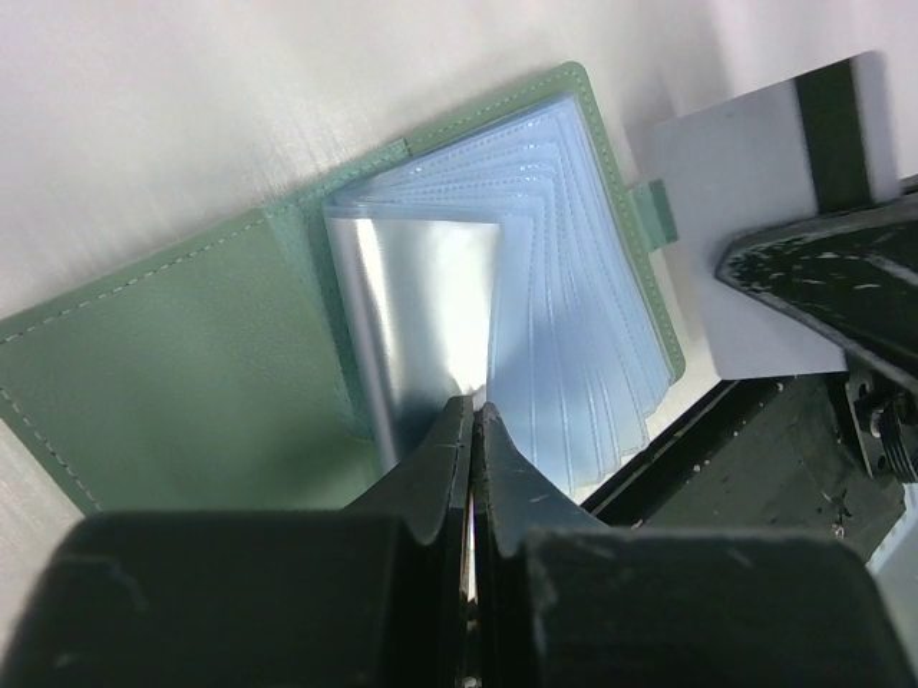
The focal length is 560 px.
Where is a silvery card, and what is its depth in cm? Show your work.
Pixel: (416, 308)
Opposite edges: (356, 345), (490, 316)
Span in pixels = sqrt((490 - 356)^2 + (345 - 316)^2) = 137 px
Physical span ≈ 3.7 cm
Distance = focal length * physical span / span in pixels = 560 * 3.7 / 137 = 15.1 cm
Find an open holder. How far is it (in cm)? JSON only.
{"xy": [158, 359], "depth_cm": 12.3}
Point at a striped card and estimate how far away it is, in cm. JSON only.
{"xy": [760, 166], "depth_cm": 14.9}
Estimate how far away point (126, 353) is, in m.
0.120
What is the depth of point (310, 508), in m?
0.140
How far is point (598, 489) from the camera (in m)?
0.195
